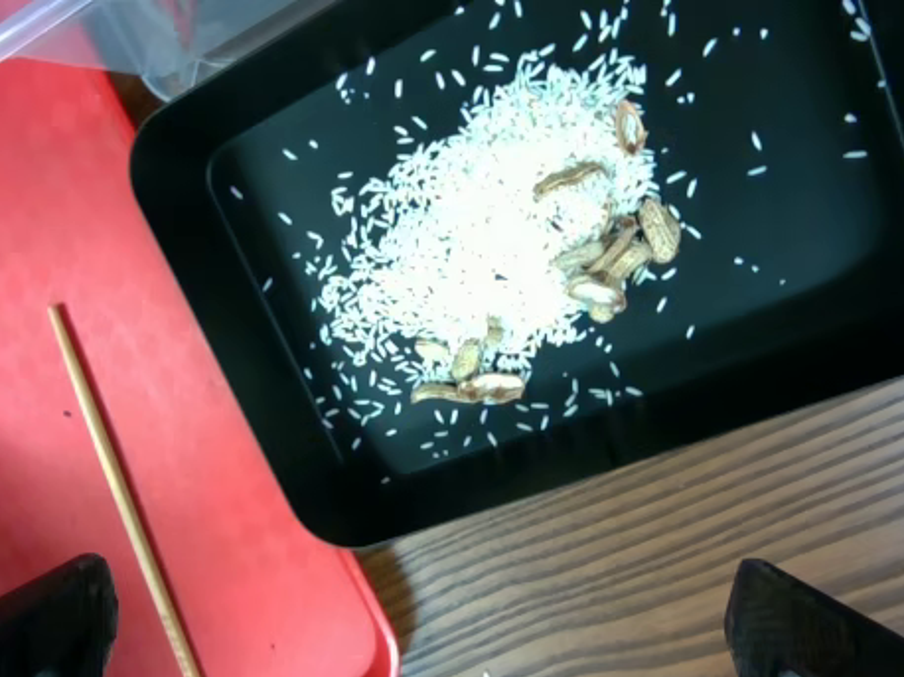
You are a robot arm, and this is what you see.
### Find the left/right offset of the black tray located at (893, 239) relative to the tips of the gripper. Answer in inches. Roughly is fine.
From here, 7 in right.

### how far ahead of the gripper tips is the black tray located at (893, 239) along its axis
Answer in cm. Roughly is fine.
16 cm from the fingertips.

